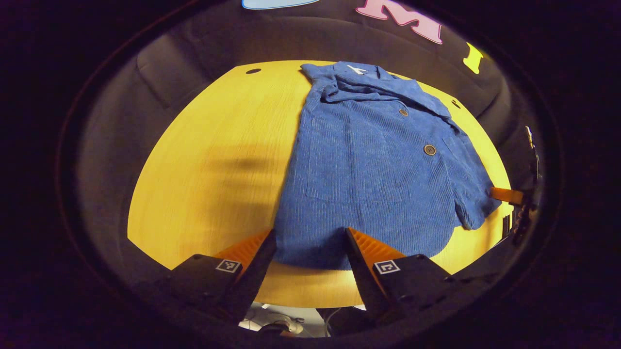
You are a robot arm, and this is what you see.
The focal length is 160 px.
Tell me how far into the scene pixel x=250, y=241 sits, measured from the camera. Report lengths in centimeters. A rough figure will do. 11 centimeters
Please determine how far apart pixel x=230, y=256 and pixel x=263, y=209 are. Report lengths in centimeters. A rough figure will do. 9 centimeters
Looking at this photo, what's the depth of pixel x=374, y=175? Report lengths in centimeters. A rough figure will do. 18 centimeters
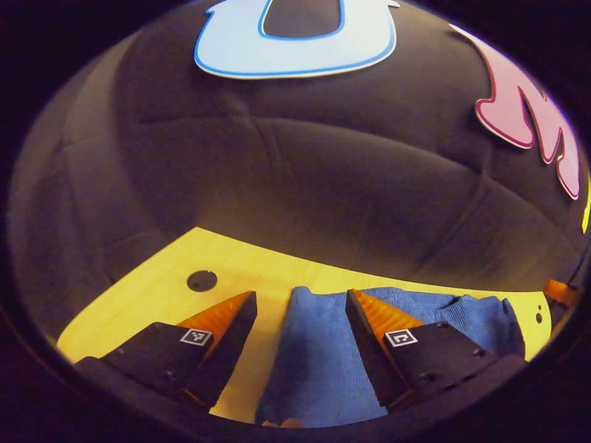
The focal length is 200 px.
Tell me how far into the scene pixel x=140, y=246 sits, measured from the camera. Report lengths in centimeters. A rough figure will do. 44 centimeters
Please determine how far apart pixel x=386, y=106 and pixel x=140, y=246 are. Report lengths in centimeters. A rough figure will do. 66 centimeters
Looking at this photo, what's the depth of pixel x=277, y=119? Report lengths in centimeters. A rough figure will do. 22 centimeters
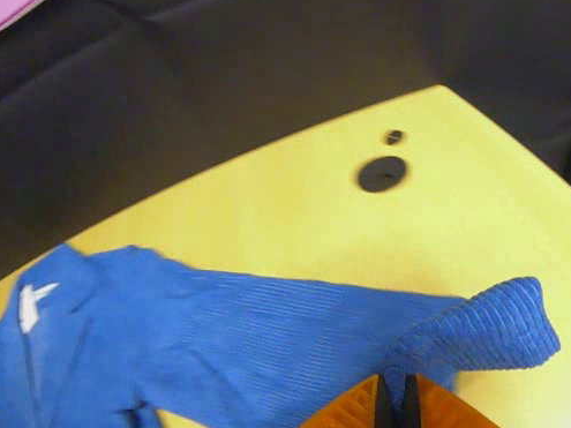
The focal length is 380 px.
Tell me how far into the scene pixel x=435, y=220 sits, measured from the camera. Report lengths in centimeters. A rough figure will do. 27 centimeters
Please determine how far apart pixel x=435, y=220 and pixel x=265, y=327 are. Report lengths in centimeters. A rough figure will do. 16 centimeters
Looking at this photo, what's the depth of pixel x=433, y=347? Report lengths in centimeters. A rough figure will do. 14 centimeters
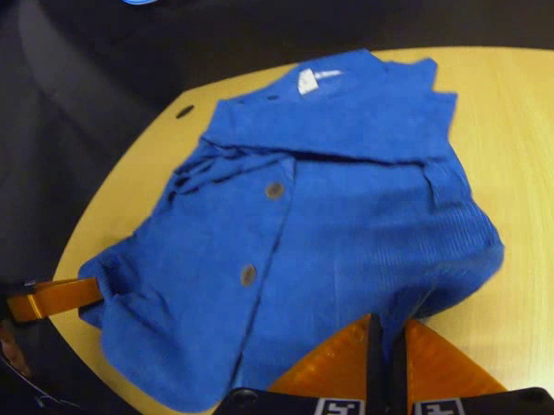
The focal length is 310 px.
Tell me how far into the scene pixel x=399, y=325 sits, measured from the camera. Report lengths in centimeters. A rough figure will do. 12 centimeters
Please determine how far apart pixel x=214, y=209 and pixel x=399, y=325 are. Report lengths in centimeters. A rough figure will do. 28 centimeters
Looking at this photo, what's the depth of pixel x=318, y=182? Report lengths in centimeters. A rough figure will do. 32 centimeters
